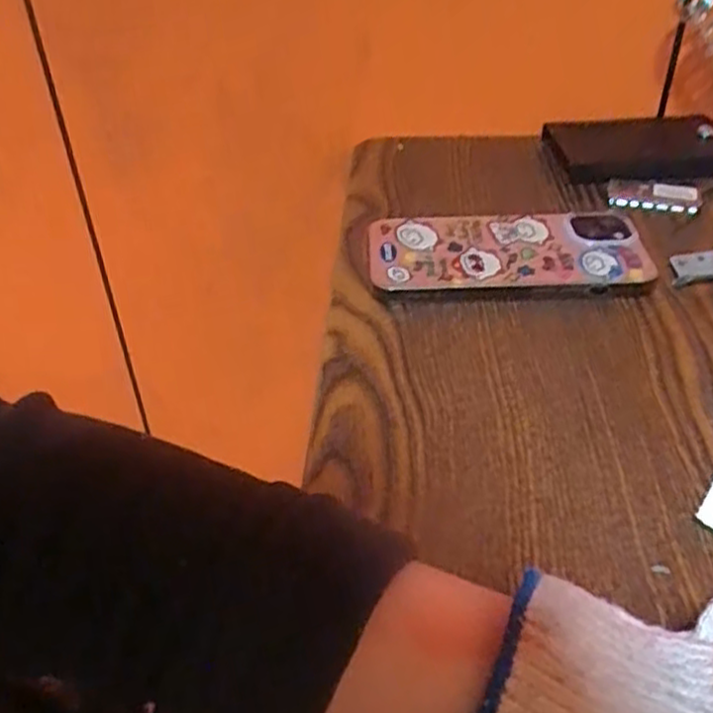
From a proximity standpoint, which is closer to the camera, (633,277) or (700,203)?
(633,277)

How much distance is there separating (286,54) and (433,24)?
15.4 cm

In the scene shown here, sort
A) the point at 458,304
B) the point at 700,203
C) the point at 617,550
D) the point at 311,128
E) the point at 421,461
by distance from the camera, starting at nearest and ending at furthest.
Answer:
1. the point at 617,550
2. the point at 421,461
3. the point at 458,304
4. the point at 700,203
5. the point at 311,128

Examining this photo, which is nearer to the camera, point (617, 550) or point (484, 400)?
point (617, 550)

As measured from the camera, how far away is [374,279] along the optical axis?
34.5 centimetres

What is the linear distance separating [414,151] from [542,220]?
0.337 ft

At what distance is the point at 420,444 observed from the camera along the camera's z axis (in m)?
0.285

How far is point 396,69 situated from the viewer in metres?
0.504

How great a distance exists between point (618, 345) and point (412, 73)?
288mm

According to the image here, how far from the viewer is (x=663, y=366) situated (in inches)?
12.33

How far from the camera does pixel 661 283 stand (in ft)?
1.147

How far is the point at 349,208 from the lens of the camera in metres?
0.405

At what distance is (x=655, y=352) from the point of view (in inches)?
12.57

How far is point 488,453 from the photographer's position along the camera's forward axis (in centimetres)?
28.1

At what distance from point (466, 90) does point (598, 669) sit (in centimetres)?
49.7

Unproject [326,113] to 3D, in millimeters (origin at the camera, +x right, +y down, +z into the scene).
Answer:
(-20, -160, 488)

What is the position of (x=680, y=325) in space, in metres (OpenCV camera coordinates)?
(0.145, -0.014, 0.332)

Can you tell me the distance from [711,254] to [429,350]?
0.509 feet

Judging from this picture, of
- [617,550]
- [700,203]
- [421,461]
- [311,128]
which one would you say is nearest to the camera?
[617,550]

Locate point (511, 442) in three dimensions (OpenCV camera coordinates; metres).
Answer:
(0.060, 0.033, 0.285)

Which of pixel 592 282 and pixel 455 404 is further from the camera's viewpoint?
pixel 592 282

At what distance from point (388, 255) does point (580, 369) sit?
0.346ft

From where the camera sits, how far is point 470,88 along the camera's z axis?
57.9cm
